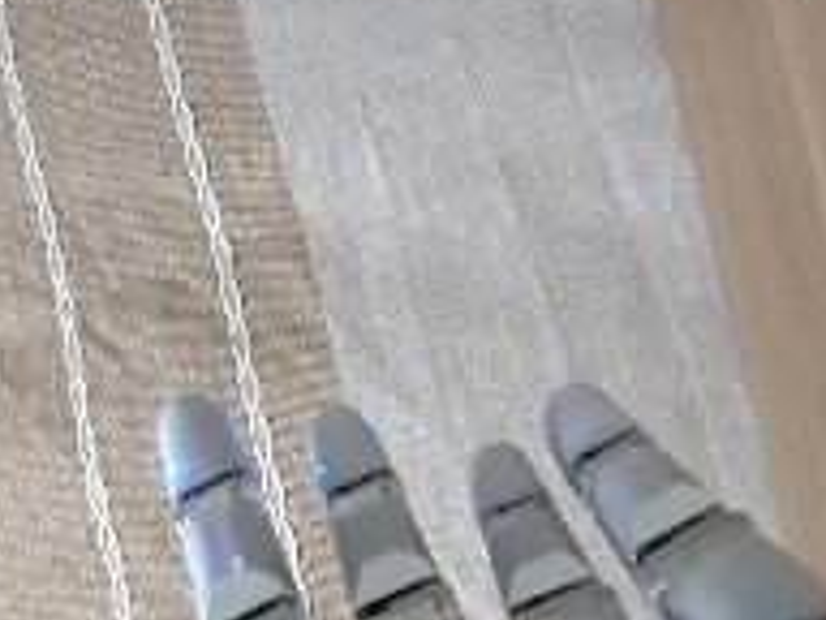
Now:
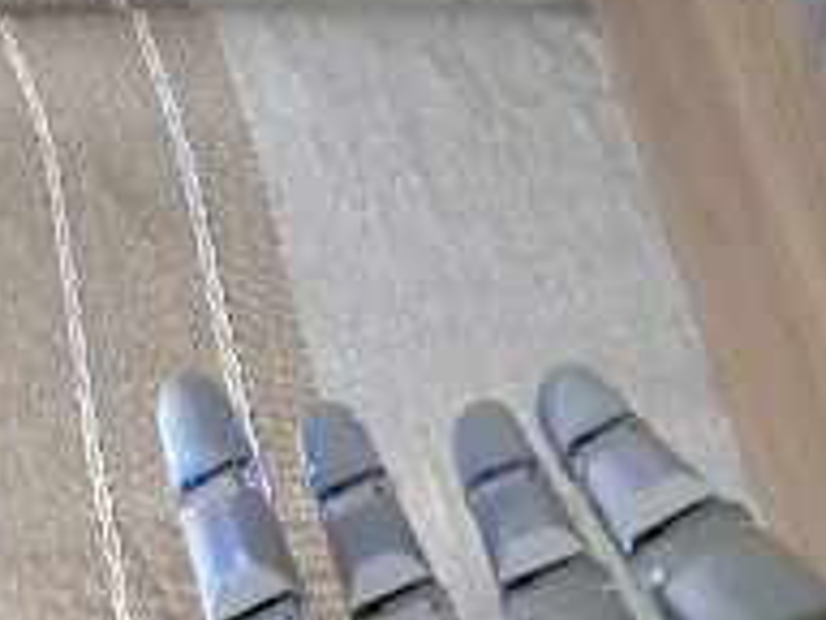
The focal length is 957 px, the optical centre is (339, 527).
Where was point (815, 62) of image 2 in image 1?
out of view
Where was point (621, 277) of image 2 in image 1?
out of view
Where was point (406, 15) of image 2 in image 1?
out of view
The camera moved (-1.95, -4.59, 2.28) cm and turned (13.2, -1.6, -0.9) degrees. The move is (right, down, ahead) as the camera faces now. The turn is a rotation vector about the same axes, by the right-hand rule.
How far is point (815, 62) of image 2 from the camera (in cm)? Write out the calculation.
Match in image 1: out of view, so can't triangulate
Depth by eye ≈ 35.8 cm
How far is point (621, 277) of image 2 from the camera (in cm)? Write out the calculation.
Match in image 1: out of view, so can't triangulate
Depth by eye ≈ 62.0 cm
